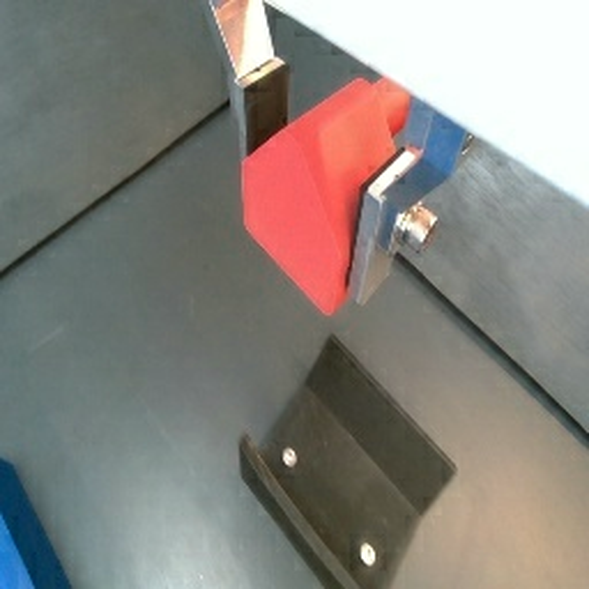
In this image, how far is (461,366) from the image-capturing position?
1.102 ft

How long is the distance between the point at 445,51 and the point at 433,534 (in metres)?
0.282

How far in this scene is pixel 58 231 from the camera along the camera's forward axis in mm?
353

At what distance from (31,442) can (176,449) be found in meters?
0.110

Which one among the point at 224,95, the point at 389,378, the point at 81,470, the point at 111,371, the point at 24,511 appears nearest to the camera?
the point at 24,511

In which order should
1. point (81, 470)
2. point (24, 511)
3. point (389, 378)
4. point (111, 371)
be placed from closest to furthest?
1. point (24, 511)
2. point (81, 470)
3. point (111, 371)
4. point (389, 378)

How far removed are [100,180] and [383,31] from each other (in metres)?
0.358

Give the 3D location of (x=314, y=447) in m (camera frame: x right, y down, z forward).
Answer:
(0.021, 0.090, 0.286)

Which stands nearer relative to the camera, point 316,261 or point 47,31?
point 316,261

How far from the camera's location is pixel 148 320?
32.4 centimetres

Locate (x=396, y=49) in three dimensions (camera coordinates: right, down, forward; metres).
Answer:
(0.023, -0.039, 0.075)

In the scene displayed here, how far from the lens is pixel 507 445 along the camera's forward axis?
12.19 inches

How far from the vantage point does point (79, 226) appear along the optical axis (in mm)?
358

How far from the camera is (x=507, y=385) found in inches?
13.09

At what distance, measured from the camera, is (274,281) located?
1.160 ft

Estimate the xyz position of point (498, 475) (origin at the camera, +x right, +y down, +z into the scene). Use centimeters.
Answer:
(17.6, 11.2, 29.8)

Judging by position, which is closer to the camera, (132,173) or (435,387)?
(435,387)

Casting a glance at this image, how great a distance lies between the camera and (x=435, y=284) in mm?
358

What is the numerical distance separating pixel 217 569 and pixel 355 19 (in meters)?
0.266

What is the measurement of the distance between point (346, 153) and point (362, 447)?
0.209m

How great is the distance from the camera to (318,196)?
0.123 meters

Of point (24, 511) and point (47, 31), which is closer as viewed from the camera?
point (24, 511)

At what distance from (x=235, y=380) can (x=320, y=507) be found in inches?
4.06
